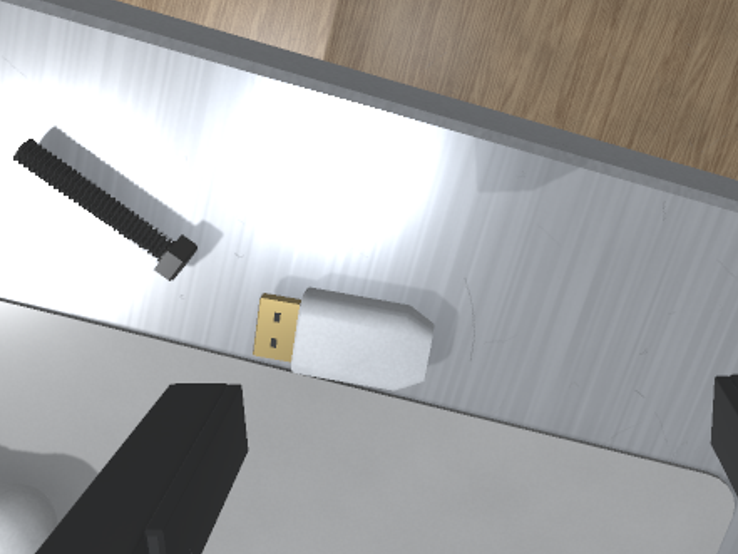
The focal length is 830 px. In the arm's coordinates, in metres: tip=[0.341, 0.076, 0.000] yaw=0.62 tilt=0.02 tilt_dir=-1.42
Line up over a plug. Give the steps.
Plug: at (345, 338)
Where the gripper would land: (477, 259)
Offset right in the picture ≈ -0.028 m
Offset up in the picture ≈ -0.014 m
Picture right, in the arm's axes = (cos(yaw), sin(yaw)) = (cos(0.62), sin(0.62)) = (0.814, 0.581)
Picture up, in the arm's axes = (-sin(yaw), cos(yaw)) = (-0.581, 0.814)
Move = offset right × picture right + offset up × picture up = -0.028 × (0.814, 0.581) + (-0.014) × (-0.581, 0.814) = (-0.015, -0.028) m
Goal = tip + move = (0.341, 0.076) + (-0.015, -0.028) = (0.326, 0.048) m
Length of the move = √((-0.015)² + (-0.028)²) = 0.032 m
Already lined up (within 0.02 m)? 0.032 ≥ 0.02, so no
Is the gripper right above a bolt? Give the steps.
Bolt: at (106, 208)
Where the gripper would land: (477, 259)
Offset right in the picture ≈ -0.078 m
Offset up in the picture ≈ 0.015 m
Picture right, in the arm's axes = (cos(yaw), sin(yaw)) = (cos(0.62), sin(0.62)) = (0.814, 0.581)
Picture up, in the arm's axes = (-sin(yaw), cos(yaw)) = (-0.581, 0.814)
Move = offset right × picture right + offset up × picture up = -0.078 × (0.814, 0.581) + 0.015 × (-0.581, 0.814) = (-0.072, -0.033) m
Goal = tip + move = (0.341, 0.076) + (-0.072, -0.033) = (0.269, 0.043) m
Length of the move = √((-0.072)² + (-0.033)²) = 0.079 m
Lined up (within 0.02 m)? 0.079 ≥ 0.02, so no
